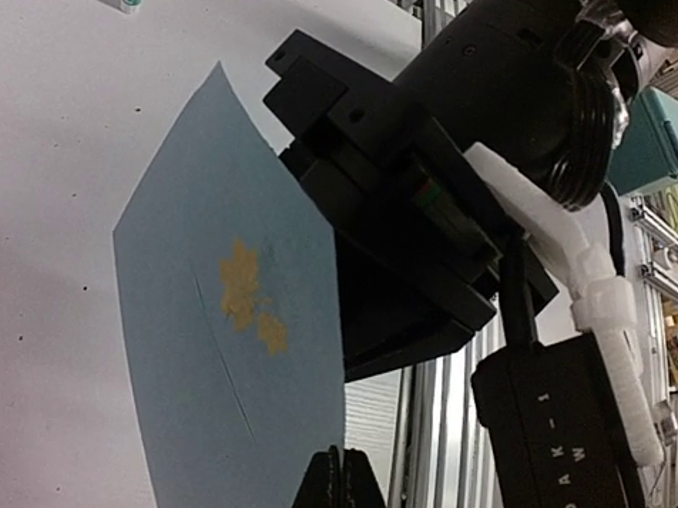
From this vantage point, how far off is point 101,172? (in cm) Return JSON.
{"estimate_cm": 34.4}
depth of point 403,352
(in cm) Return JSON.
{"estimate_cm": 13.3}
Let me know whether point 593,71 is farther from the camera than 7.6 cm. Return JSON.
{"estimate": true}
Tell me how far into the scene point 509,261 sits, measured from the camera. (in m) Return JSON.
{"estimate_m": 0.110}
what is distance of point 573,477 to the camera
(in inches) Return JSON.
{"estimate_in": 2.7}
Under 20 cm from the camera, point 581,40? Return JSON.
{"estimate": true}
